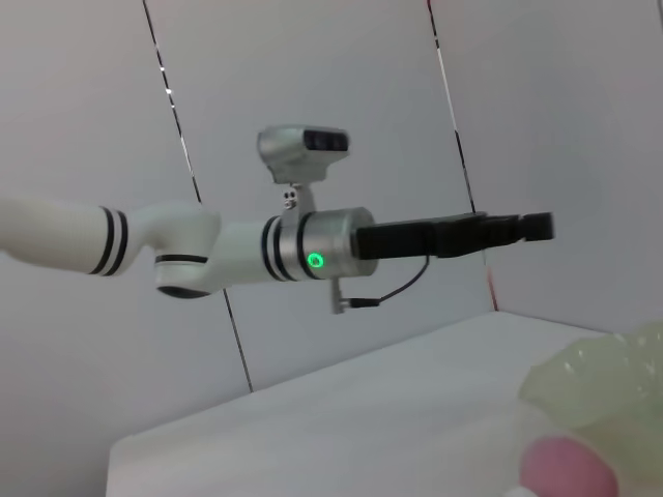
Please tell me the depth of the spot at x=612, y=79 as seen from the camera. 64.9 cm
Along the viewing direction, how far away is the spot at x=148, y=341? 85.2 cm
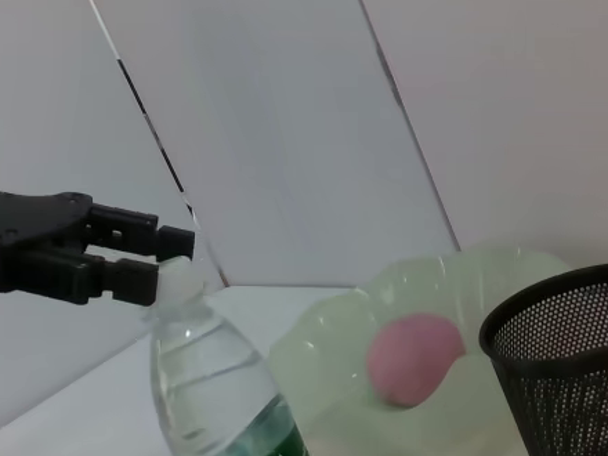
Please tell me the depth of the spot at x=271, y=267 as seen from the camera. 90.9 cm
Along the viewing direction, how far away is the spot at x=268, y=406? 38.9 cm
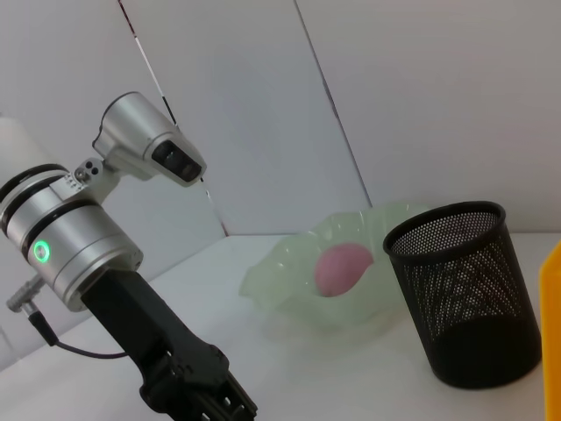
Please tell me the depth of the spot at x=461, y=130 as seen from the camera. 53.8 cm
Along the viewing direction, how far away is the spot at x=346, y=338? 48.3 cm
